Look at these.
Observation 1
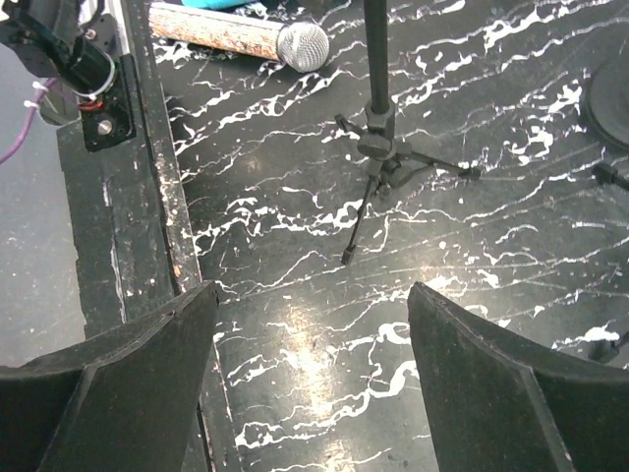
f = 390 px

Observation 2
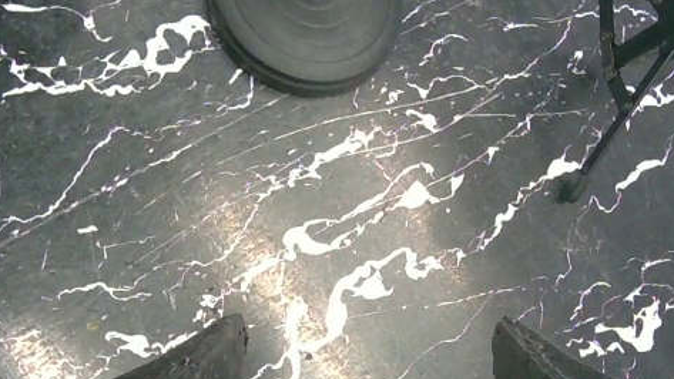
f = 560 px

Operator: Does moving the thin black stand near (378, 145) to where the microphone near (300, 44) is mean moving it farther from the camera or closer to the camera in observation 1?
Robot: farther
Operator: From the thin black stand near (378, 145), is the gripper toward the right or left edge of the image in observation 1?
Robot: left
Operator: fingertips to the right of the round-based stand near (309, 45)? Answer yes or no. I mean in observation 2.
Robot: yes
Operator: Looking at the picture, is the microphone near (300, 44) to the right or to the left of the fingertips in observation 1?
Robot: left
